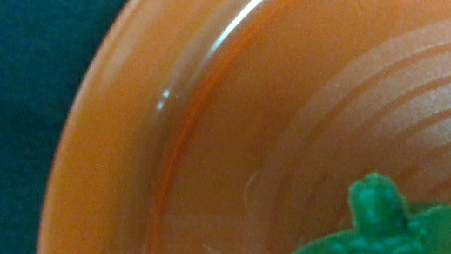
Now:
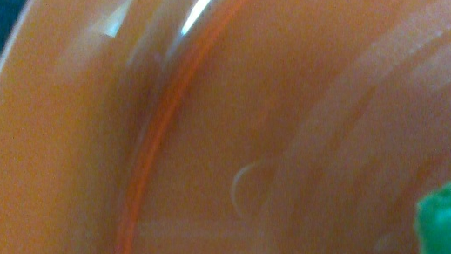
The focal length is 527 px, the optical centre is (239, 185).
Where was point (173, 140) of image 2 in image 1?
[187, 156]
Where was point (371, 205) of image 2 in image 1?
[326, 198]
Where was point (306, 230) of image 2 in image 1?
[282, 217]
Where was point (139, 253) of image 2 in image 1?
[165, 237]
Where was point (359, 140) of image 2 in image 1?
[316, 154]
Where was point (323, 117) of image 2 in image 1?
[291, 138]
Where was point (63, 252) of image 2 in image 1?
[115, 235]
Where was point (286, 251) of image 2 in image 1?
[269, 232]
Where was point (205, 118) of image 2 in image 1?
[210, 140]
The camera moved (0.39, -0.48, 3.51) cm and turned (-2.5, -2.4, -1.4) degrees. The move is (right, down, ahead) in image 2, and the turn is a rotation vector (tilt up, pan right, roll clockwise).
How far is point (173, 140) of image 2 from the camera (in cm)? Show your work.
In image 1: (187, 156)
Lens distortion: small
With the camera's turn undone = (187, 156) rotated by (2.5, 2.4, 1.4) degrees = (210, 132)
Parallax in x = 210 − 173 = 37 px
Pixels from centre = 210 − 239 = -29 px
Depth = (focal length × move right − pixels from centre × move ahead) ÷ parallax = (527 × 0.39 − (-29) × 3.51) ÷ 37 = (205.53 − (-101.79)) ÷ 37 = 307.32 ÷ 37 = 8.3 cm
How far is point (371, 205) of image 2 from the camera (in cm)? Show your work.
In image 1: (326, 198)
Lens distortion: small
With the camera's turn undone = (326, 198) rotated by (2.5, 2.4, 1.4) degrees = (349, 177)
Parallax in y = 177 − 205 = -28 px
Pixels from centre = 177 − 185 = -8 px
Depth = (focal length × move down − pixels from centre × move ahead) ÷ parallax = (527 × (-0.48) − (-8) × 3.51) ÷ (-28) = (-252.96 − (-28.08)) ÷ (-28) = -224.88 ÷ (-28) = 8.0 cm
